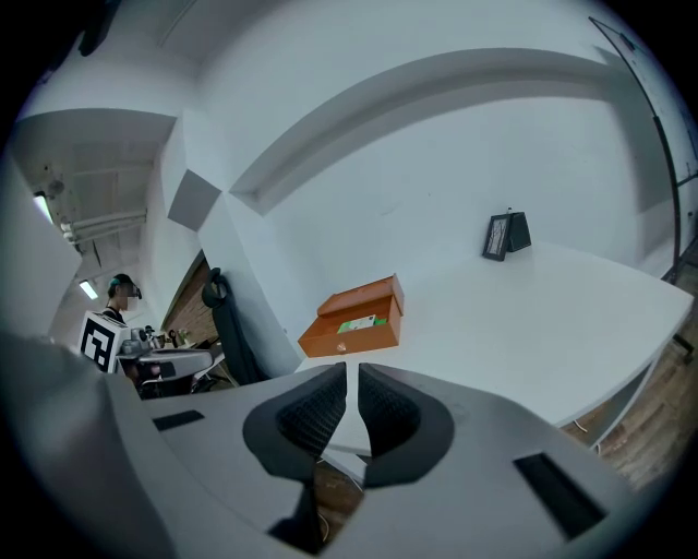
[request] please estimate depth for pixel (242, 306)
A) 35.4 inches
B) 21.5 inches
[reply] A
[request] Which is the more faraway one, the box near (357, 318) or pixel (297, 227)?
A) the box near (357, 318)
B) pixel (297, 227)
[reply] B
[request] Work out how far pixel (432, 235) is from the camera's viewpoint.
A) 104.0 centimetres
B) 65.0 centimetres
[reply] B
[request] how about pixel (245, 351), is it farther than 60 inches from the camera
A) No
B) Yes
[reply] A
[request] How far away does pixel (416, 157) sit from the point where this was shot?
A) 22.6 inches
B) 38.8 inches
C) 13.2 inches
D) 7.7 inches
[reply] A
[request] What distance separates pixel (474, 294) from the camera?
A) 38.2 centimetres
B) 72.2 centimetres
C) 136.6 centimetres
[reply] A
